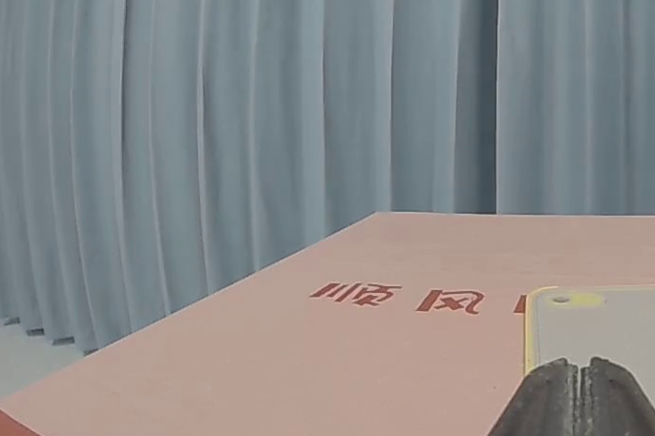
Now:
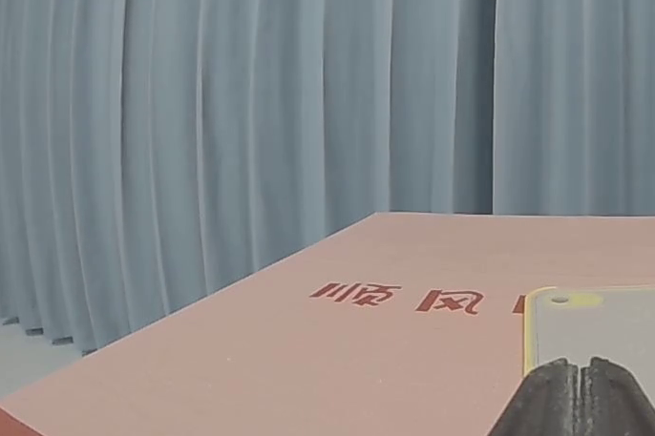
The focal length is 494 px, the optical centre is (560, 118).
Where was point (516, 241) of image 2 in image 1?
[517, 241]
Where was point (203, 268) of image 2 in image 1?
[205, 268]
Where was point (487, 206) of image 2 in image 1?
[489, 205]
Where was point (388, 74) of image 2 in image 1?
[388, 73]
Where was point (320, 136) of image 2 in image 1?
[321, 136]
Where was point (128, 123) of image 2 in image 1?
[129, 123]
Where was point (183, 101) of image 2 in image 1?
[184, 101]
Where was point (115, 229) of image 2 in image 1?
[116, 229]
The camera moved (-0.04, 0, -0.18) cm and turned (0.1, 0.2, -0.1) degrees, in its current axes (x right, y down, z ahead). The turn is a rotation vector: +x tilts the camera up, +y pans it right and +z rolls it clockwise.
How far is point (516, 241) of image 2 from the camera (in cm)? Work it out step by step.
In image 1: (517, 241)
Lens distortion: small
Corrected for the turn = (517, 241) rotated by (-0.1, -0.2, 0.1) degrees = (515, 242)
Disparity in x = 515 - 516 = -1 px, too small to triangulate
Depth ≈ 54.8 cm
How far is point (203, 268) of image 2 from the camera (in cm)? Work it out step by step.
In image 1: (205, 268)
Lens distortion: too large to triangulate
Depth ≈ 125.3 cm
